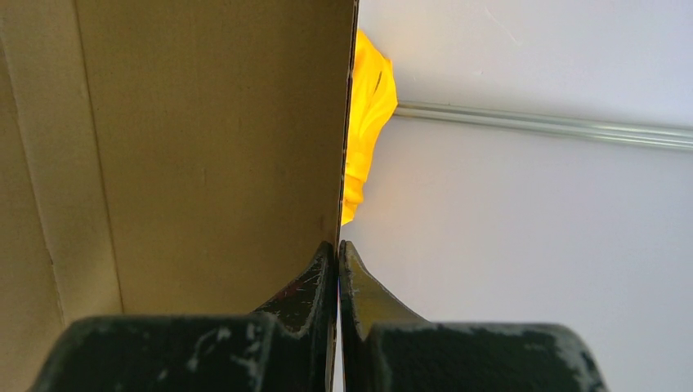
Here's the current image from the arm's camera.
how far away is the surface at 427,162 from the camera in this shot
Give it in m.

Estimated at 0.732 metres.

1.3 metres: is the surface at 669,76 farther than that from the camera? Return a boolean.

false

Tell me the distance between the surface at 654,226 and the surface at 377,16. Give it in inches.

About 23.4 inches.

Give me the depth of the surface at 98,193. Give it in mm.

I'd estimate 142 millimetres.

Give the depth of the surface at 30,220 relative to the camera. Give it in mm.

Maybe 139 millimetres.

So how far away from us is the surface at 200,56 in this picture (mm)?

Approximately 126 millimetres.

